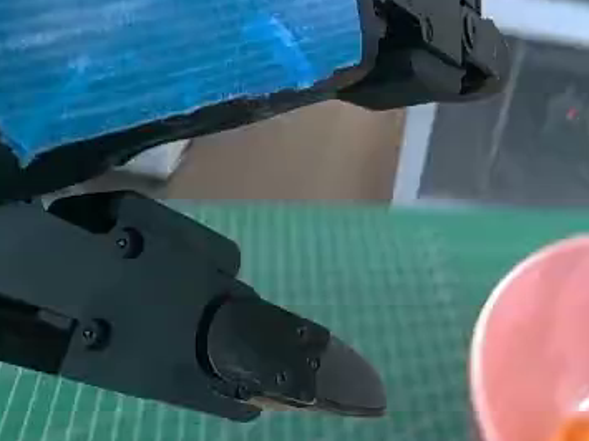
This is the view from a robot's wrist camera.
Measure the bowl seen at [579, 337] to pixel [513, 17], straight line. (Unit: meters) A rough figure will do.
That's roughly 0.83 m.
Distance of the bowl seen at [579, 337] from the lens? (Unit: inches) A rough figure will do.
About 11 in from the camera.
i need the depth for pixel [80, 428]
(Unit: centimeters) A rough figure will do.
About 29 cm from the camera.
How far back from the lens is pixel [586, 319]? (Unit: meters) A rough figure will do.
Somewhere near 0.28 m.
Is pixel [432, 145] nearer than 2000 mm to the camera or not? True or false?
true
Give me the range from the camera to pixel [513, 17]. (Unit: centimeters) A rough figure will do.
Looks like 99 cm.
